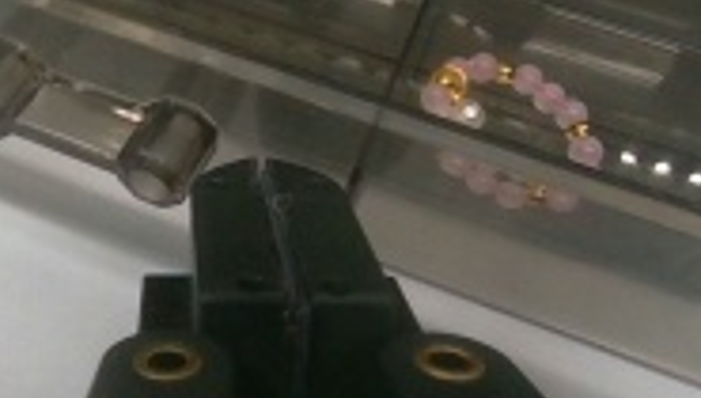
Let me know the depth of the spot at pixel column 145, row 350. 0.071 meters
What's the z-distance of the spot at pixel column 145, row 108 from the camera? 0.107 meters
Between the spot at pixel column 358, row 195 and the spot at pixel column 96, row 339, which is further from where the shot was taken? the spot at pixel column 96, row 339
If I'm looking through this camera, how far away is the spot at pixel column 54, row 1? 0.099 meters
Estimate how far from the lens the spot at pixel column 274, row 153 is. 0.097 meters
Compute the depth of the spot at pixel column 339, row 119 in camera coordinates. 0.090 meters
